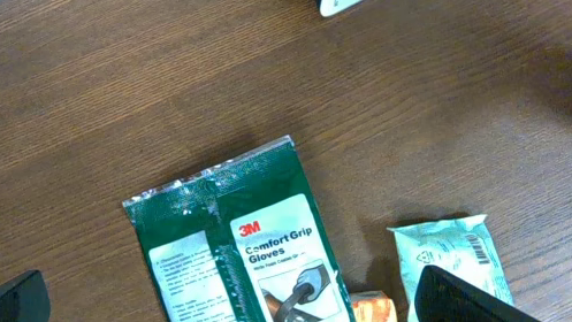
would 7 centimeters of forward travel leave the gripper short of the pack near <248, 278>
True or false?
True
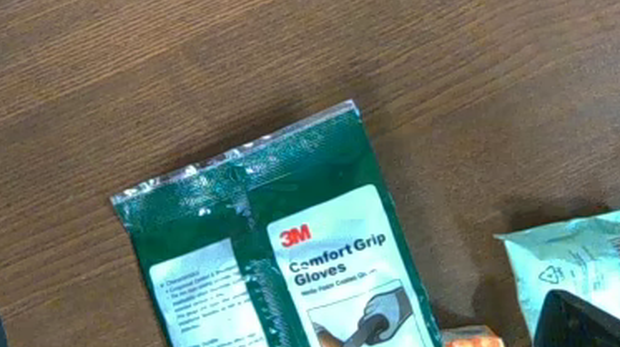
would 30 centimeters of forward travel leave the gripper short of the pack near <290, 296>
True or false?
False
